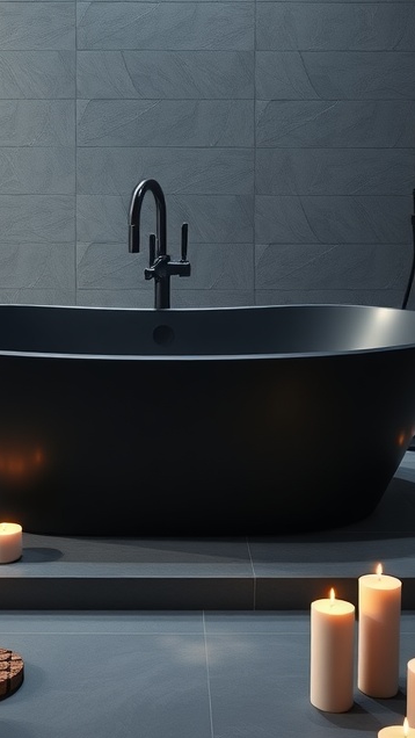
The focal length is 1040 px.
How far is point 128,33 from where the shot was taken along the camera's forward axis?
163 inches

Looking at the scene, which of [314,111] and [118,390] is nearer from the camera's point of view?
[118,390]

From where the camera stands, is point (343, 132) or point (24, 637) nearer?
point (24, 637)

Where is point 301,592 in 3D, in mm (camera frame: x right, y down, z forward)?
(223, 528, 2531)

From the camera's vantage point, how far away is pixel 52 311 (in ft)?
12.0

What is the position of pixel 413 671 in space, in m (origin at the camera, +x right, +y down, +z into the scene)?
(0.34, 0.51, 1.81)

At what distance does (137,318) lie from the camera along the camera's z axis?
12.0 ft

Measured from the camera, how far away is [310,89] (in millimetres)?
4195

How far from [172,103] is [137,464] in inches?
78.2

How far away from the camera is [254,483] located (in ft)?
9.02

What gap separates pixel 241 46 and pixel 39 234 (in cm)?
113

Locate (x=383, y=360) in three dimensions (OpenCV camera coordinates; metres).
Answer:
(0.45, -0.02, 2.69)

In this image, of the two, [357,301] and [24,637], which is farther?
[357,301]

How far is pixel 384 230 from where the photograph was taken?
14.0ft

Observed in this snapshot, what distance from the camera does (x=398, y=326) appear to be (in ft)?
11.2

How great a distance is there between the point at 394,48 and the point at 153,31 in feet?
3.24

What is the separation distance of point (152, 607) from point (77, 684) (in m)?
0.41

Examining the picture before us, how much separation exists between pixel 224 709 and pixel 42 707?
35cm

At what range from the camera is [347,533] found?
9.36 ft

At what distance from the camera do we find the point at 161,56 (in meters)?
4.16

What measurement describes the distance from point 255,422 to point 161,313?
106 centimetres
